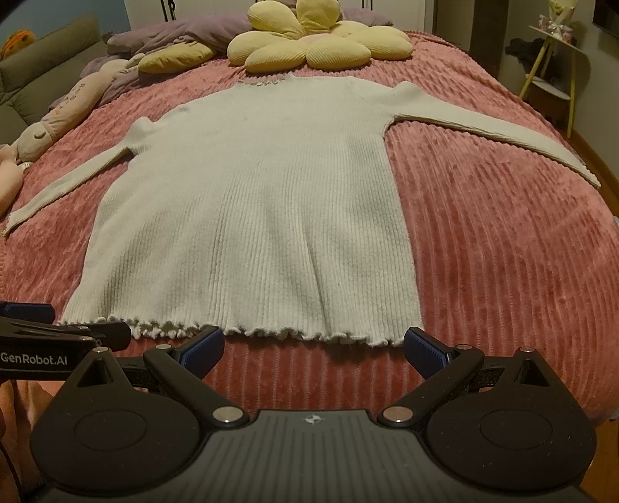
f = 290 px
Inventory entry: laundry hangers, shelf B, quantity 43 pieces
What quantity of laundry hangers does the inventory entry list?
The entry lists 43 pieces.
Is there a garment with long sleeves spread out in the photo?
Yes, a garment with long sleeves is laid out flat.
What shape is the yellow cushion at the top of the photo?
A flower with rounded petals
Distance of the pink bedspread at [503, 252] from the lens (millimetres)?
229 mm
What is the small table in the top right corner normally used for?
Holding small items
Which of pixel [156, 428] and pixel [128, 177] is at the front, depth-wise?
Pixel [156, 428]
